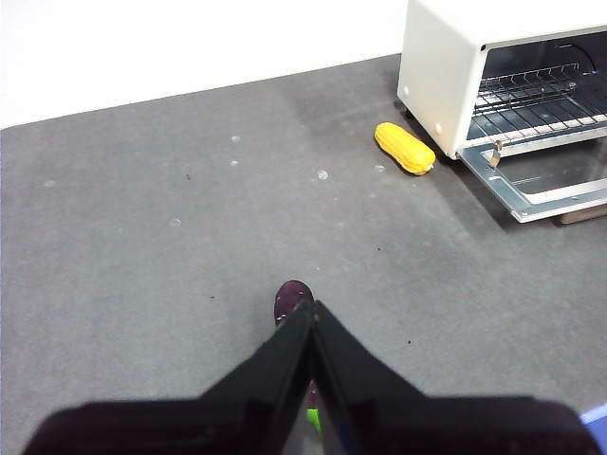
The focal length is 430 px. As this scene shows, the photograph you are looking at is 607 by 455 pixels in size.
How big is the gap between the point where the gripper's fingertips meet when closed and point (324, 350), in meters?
0.03

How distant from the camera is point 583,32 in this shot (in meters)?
0.54

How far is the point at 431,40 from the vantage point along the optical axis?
610 mm

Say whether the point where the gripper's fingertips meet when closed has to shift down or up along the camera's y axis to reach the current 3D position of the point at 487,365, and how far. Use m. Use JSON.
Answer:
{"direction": "down", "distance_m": 0.107}

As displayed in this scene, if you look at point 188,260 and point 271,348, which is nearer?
point 271,348

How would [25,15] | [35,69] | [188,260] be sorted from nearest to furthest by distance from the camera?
[188,260], [25,15], [35,69]

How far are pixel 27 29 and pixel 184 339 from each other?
1.950 feet

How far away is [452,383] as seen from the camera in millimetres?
420

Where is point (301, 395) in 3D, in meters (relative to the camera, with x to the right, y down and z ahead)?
(-0.002, 0.039, 0.101)

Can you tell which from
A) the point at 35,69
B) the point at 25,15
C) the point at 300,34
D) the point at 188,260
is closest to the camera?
the point at 188,260

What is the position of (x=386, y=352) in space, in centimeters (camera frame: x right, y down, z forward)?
(7.8, 12.9, 44.6)

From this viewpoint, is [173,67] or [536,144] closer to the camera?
[536,144]

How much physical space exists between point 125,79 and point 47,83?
13.0 centimetres

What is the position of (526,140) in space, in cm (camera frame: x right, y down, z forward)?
(31.2, -12.6, 62.5)

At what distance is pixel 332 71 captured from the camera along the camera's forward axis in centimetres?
89.0

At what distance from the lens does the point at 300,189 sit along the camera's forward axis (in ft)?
2.09

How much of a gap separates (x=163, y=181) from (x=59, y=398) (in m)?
0.34

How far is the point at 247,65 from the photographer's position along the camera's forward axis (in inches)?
33.75

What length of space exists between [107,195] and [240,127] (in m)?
0.25

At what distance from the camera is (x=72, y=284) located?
1.737ft

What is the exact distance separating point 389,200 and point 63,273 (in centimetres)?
43.7

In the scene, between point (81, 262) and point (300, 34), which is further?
point (300, 34)

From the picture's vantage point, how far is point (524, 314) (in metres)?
0.47

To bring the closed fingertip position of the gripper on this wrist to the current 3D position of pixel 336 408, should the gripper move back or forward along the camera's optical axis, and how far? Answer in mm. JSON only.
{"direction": "back", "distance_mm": 40}

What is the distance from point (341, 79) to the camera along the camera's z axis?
2.839 ft

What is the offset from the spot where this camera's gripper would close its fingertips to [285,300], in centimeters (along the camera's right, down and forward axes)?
(-2.8, 4.6, 32.8)

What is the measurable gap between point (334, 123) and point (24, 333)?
1.784 feet
